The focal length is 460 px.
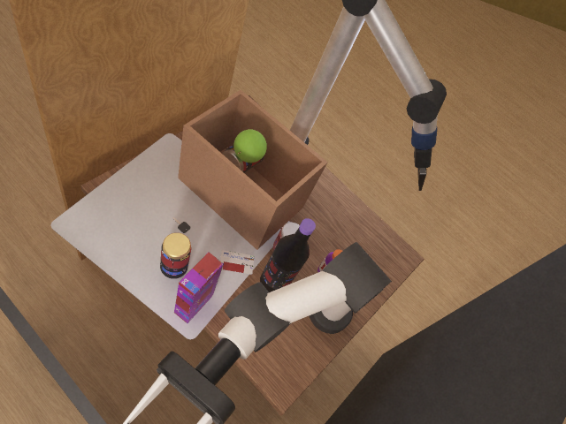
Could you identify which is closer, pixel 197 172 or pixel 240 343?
pixel 240 343

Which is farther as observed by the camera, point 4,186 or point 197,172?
point 4,186

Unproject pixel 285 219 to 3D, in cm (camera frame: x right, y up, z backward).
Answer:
(0.6, -2.0, -123.6)

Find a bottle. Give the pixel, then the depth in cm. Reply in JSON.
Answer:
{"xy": [287, 258], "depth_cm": 101.1}

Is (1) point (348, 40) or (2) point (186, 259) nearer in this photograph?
(1) point (348, 40)

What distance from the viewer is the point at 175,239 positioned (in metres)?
1.045

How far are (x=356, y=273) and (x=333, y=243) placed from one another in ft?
1.711

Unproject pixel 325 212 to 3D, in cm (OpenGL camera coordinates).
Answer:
(12.5, -0.1, -134.7)

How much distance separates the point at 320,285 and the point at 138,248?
550 millimetres

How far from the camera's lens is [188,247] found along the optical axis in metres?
1.043

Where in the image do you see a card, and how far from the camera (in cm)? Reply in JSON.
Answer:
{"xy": [237, 261], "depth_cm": 119.2}

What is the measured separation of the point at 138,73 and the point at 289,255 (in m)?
0.621

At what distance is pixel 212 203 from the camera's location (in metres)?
1.234

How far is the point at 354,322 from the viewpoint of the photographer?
1189 mm

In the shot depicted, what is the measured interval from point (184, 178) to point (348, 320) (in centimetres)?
56.9

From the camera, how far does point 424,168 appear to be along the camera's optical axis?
1.115 metres

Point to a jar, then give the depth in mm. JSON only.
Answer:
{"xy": [175, 255], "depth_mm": 1025}

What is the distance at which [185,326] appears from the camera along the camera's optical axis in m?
1.075

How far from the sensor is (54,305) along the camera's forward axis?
160.3 centimetres

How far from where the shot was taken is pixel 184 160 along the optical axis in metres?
1.195

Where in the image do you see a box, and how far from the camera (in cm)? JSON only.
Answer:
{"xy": [197, 287], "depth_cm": 93.3}
